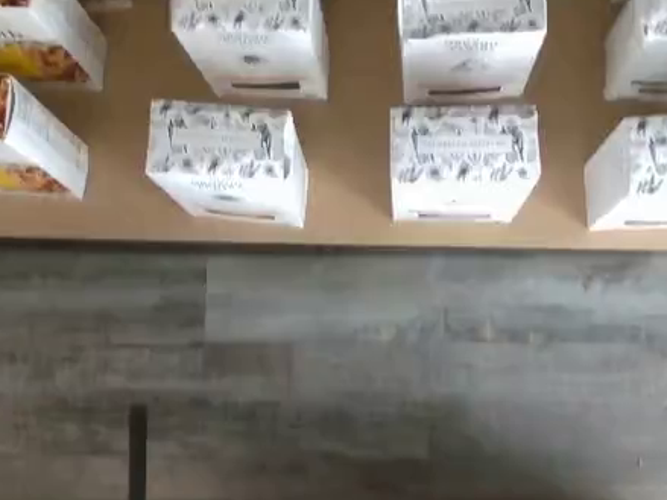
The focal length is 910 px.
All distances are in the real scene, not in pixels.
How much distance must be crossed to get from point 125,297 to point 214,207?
0.649 feet

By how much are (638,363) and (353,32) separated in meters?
0.465

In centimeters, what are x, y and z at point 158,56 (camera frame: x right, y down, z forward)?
(-19.1, -21.0, 100.8)

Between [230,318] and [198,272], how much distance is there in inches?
2.52

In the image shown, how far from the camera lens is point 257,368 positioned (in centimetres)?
100.3

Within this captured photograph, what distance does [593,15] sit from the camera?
96.8cm

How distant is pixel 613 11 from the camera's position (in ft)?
3.156

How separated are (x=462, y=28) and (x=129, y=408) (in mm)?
539

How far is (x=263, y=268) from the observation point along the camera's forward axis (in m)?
1.023

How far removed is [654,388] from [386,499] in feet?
0.999

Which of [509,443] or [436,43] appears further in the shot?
[509,443]

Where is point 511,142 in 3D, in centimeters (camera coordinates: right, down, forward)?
(14.7, -8.9, 76.4)

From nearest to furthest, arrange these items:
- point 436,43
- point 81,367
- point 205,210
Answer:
1. point 436,43
2. point 205,210
3. point 81,367

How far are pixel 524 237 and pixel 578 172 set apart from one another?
0.085m

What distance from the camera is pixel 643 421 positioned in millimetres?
963

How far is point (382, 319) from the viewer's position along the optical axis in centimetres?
100.2

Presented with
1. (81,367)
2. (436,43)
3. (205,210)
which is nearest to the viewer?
(436,43)

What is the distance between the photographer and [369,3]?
39.58 inches

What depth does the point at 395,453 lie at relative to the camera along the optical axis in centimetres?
97.6

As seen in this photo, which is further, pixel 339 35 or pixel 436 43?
pixel 339 35

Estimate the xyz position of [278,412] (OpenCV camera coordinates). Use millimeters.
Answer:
(-60, 178, 993)

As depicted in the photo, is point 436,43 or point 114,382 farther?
point 114,382

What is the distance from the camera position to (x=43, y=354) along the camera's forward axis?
1.024 metres
